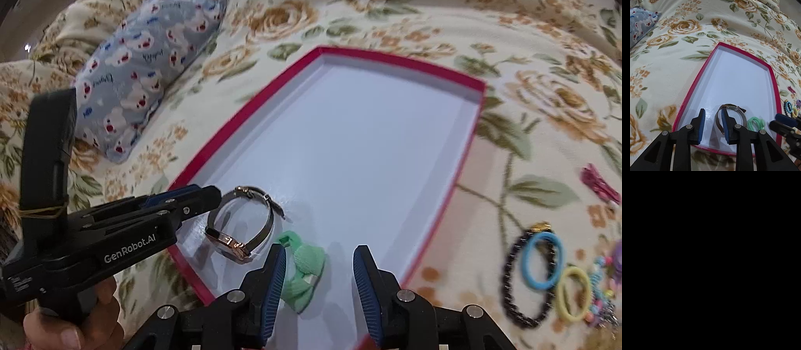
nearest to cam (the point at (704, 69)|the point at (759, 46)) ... The point at (704, 69).
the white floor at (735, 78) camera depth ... 8 inches.
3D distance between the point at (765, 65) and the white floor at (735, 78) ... 6 inches.
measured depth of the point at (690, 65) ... 8 inches.
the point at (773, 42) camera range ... 16 inches.
